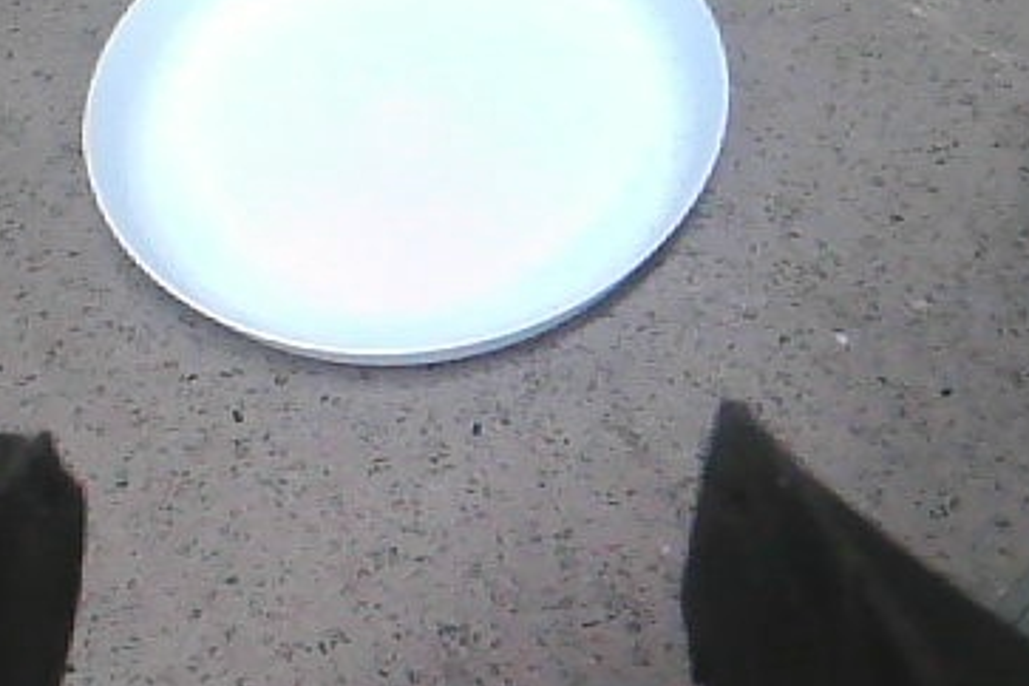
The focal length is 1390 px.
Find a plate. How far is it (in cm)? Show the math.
Position in the image: (412, 111)
Edges: (86, 117), (724, 117)
Apparent size = 724 − 86 = 638 px
Actual size ≈ 18.2 cm
Distance from the camera = focal length × actual size ÷ apparent size = 1390 × 18.2 ÷ 638 = 39.7 cm
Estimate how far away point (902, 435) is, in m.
0.34
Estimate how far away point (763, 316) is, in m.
0.36
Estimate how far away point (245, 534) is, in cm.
33.9
